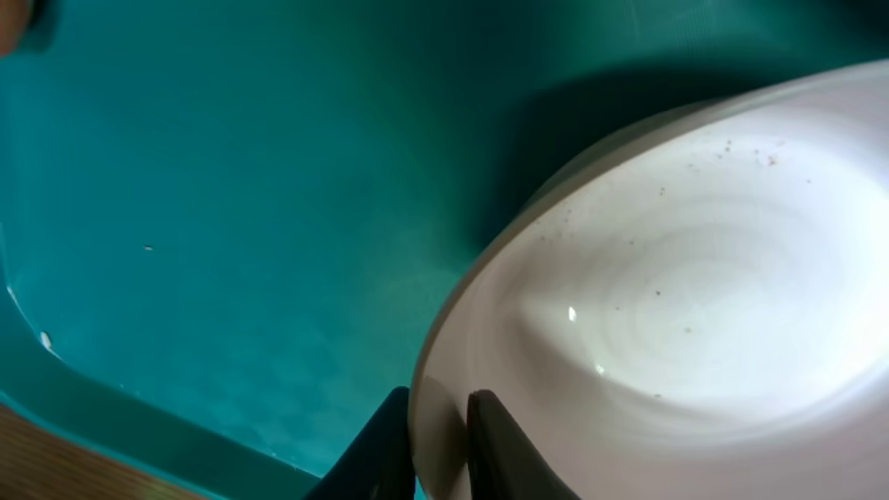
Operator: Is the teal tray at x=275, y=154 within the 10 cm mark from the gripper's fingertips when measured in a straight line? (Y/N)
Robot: Y
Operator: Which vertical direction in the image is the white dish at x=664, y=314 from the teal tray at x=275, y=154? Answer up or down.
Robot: down
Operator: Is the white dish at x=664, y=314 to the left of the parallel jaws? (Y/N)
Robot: N
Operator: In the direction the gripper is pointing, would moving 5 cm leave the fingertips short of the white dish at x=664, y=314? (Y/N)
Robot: N
